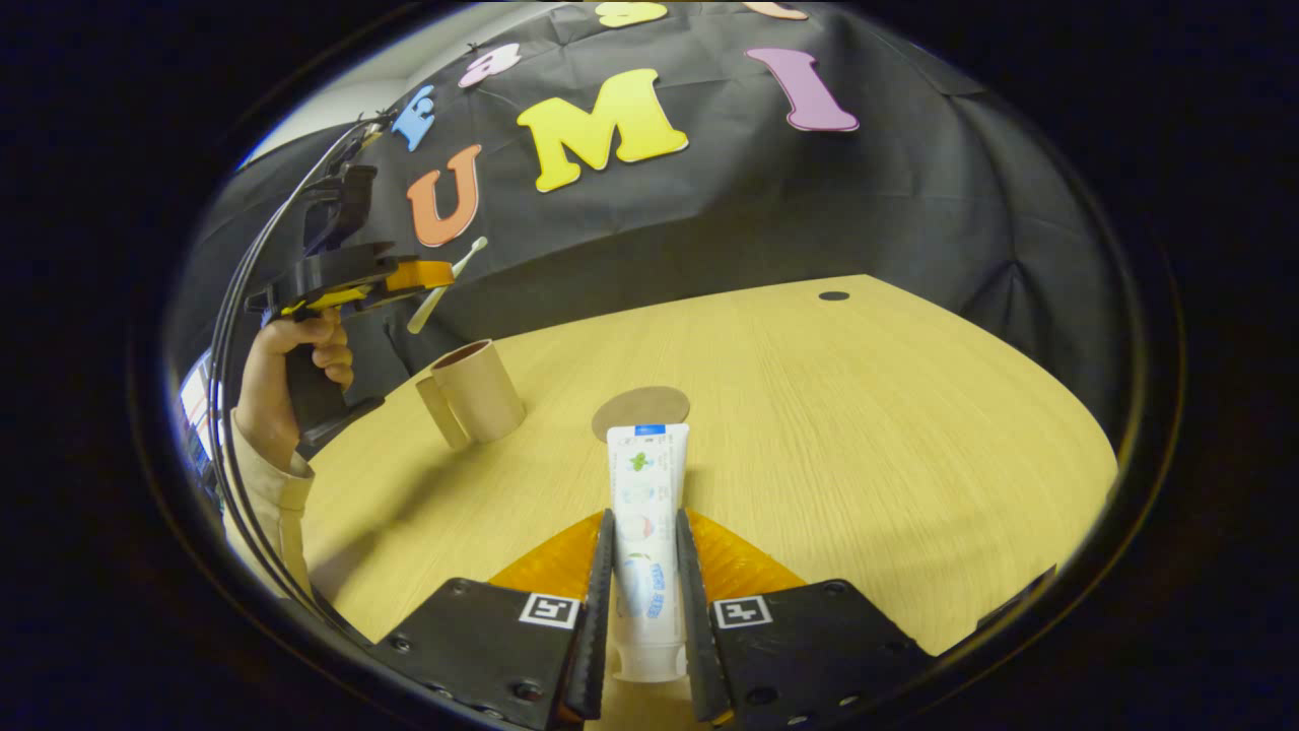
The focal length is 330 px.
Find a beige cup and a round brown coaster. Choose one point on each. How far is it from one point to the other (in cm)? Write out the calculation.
Beige cup: pixel (467, 392), depth ≈ 28.6 cm
Round brown coaster: pixel (656, 404), depth ≈ 30.4 cm
Difference across the image ≈ 18.7 cm
Depth difference = 30.4 − 28.6 = 1.8 cm
Distance = √(difference across the image² + depth difference²) = √(18.7² + 1.8²) = 18.8 cm
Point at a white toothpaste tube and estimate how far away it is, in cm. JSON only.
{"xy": [646, 448], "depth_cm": 14.4}
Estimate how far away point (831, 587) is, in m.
0.060
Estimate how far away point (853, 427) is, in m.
0.199
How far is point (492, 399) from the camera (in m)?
0.303
